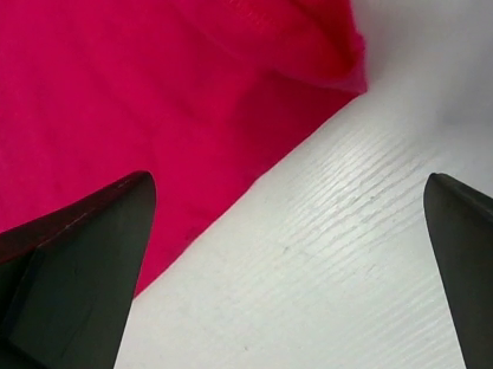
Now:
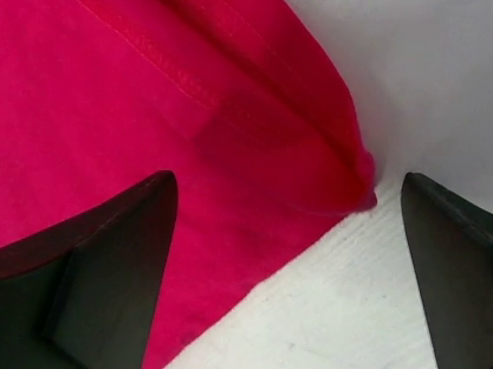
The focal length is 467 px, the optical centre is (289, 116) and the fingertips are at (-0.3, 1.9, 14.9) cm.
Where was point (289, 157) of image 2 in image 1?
[293, 49]
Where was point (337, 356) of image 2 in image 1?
[329, 260]
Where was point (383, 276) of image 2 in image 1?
[376, 175]
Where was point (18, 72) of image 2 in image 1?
out of view
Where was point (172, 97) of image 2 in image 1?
out of view
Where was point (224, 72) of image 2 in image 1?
out of view
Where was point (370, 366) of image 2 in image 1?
[361, 269]
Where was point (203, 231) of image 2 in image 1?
[210, 123]
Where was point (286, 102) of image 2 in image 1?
out of view
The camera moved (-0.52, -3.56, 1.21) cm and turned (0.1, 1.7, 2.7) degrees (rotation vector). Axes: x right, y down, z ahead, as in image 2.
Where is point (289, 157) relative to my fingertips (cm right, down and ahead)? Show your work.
Same point in image 1: (293, 49)
Lens distortion: small
Without the rotation = (293, 49) rotated by (-0.1, -1.7, -2.7) degrees = (276, 50)
Parallax in y = 50 − 157 = -107 px
Pixels from centre = 50 − 116 = -66 px
Depth = (focal length × move down − pixels from centre × move ahead) ÷ parallax = (467 × (-3.56) − (-66) × 1.21) ÷ (-107) = (-1662.52 − (-79.86)) ÷ (-107) = -1582.66 ÷ (-107) = 14.8 cm
Right of the camera = (x − centre x) × depth ÷ focal length = (289 − 289) × 14.8 ÷ 467 = 0.0 cm
Down from the camera = (y − centre y) × depth ÷ focal length = (157 − 116) × 14.8 ÷ 467 = 1.3 cm
From the fingertips = (right, down, depth) − fingertips = (0.0, 1.3, 14.8) − (-0.3, 1.9, 14.9) = (0.3, -0.6, -0.1) cm
Between the fingers? yes
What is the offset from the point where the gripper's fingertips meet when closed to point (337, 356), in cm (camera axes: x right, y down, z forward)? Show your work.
Same point in image 1: (329, 260)
Lens distortion: small
Without the rotation = (329, 260) rotated by (-0.1, -1.7, -2.7) degrees = (322, 259)
Parallax in y = 259 − 356 = -97 px
Pixels from centre = 259 − 116 = 143 px
Depth = (focal length × move down − pixels from centre × move ahead) ÷ parallax = (467 × (-3.56) − 143 × 1.21) ÷ (-97) = (-1662.52 − 173.03) ÷ (-97) = -1835.55 ÷ (-97) = 18.9 cm
Right of the camera = (x − centre x) × depth ÷ focal length = (337 − 289) × 18.9 ÷ 467 = 1.9 cm
Down from the camera = (y − centre y) × depth ÷ focal length = (356 − 116) × 18.9 ÷ 467 = 9.7 cm
From the fingertips = (right, down, depth) − fingertips = (1.9, 9.7, 18.9) − (-0.3, 1.9, 14.9) = (2.2, 7.8, 4.0) cm
Between the fingers? no
